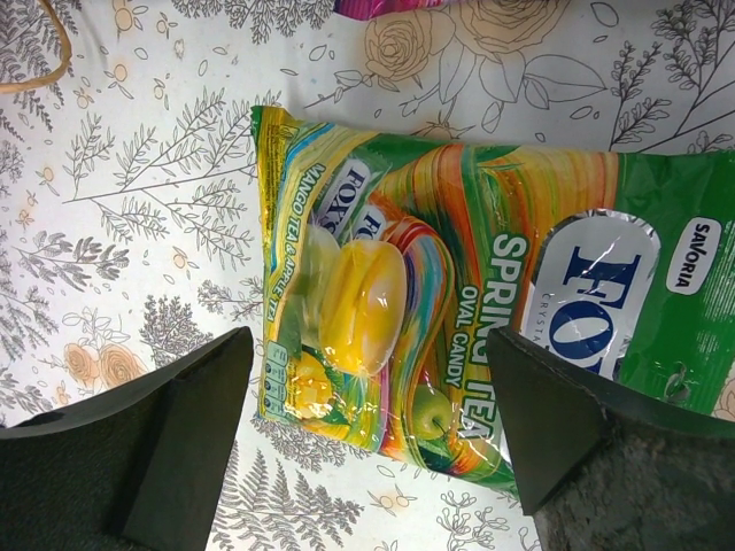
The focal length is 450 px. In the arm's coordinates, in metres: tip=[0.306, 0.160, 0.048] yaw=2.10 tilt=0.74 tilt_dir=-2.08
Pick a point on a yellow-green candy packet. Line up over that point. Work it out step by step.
Yellow-green candy packet: at (459, 299)
Spot straight below the gripper: (376, 331)
Error right in the picture: about 0.025 m
Error up in the picture: about 0.012 m
Picture right, in the arm's axes = (cos(yaw), sin(yaw)) = (cos(2.10), sin(2.10)) = (-0.505, 0.863)
Picture up, in the arm's axes = (-sin(yaw), cos(yaw)) = (-0.863, -0.505)
Move = error right * picture right + error up * picture up = 0.025 * (-0.505, 0.863) + 0.012 * (-0.863, -0.505) = (-0.023, 0.016) m
Target = tip + move = (0.306, 0.160) + (-0.023, 0.016) = (0.283, 0.176) m
Length of the move = sqrt((-0.023)^2 + 0.016^2) = 0.028 m
Lined up before moving (within 0.02 m)? 0.028 >= 0.02, so no
